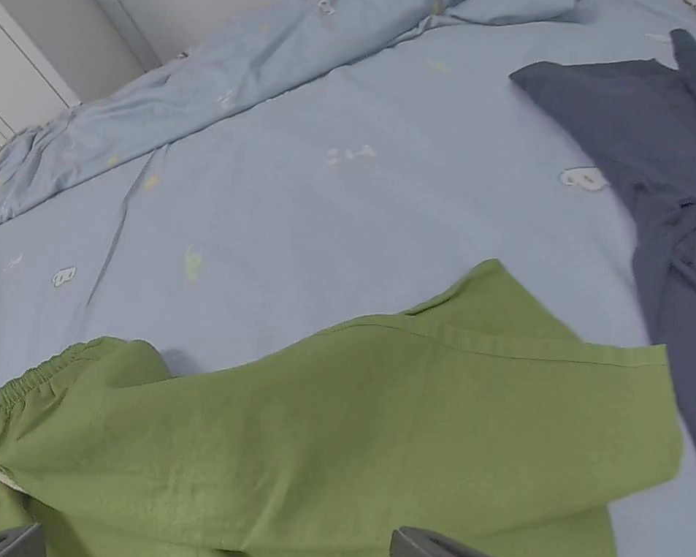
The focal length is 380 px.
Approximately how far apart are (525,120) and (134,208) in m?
0.482

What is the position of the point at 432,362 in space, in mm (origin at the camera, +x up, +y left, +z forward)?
(-46, -50, 222)

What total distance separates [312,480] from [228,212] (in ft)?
0.989

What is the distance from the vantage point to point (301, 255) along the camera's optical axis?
12.98 inches

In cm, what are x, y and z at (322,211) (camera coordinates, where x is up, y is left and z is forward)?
(6.2, 2.2, 36.1)

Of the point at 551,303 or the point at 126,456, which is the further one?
the point at 551,303

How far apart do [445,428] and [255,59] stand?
58.6 cm

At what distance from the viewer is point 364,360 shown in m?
0.213

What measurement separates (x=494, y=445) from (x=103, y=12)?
1792 millimetres

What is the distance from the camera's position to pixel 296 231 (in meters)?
0.352

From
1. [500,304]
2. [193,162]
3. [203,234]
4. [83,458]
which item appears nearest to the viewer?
[83,458]

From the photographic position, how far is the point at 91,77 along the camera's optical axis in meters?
1.055

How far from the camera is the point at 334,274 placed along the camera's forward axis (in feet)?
1.011

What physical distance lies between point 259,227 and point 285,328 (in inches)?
5.00

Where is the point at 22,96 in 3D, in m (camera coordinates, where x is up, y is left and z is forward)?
(0.685, 1.012, 0.922)

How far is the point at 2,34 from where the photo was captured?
0.755m

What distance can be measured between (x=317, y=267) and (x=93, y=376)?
0.640ft

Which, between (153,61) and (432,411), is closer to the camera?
(432,411)

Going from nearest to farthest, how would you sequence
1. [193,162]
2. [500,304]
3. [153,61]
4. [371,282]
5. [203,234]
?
[500,304] → [371,282] → [203,234] → [193,162] → [153,61]

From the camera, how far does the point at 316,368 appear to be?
8.00 inches

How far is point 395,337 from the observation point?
22.6 centimetres

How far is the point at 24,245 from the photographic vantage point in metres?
0.531

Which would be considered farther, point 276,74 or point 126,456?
point 276,74
